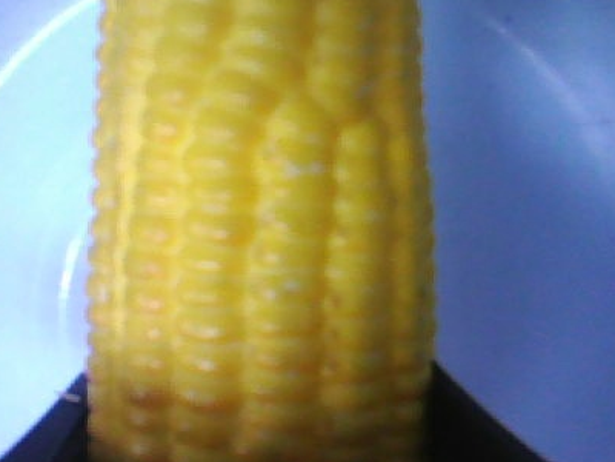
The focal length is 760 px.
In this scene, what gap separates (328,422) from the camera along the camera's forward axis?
91mm

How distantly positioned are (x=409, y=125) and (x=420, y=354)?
30 mm

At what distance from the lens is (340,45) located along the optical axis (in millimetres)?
91

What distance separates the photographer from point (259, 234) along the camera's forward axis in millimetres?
89

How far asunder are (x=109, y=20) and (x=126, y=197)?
25mm

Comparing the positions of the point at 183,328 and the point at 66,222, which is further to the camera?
the point at 66,222

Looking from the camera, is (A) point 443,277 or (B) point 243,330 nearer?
(B) point 243,330

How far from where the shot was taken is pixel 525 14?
0.146 meters

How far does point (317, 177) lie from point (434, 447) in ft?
0.121

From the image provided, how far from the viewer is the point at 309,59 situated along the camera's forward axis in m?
0.090

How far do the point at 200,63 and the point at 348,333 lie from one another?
0.037 m

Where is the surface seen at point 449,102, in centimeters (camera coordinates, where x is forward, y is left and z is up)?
(15.5, -2.8, 2.6)

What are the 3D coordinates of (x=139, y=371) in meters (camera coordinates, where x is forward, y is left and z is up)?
(0.091, 0.020, -0.017)

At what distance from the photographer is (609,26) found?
14.2 centimetres

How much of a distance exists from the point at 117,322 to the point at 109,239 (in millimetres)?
10

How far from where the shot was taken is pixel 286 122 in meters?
0.089

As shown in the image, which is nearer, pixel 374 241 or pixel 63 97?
pixel 374 241

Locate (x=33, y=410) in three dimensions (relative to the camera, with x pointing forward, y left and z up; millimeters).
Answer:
(173, 64, -42)

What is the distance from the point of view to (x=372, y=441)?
0.094m

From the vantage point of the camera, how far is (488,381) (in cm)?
16.0

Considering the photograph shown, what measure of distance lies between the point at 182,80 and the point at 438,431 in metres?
0.053
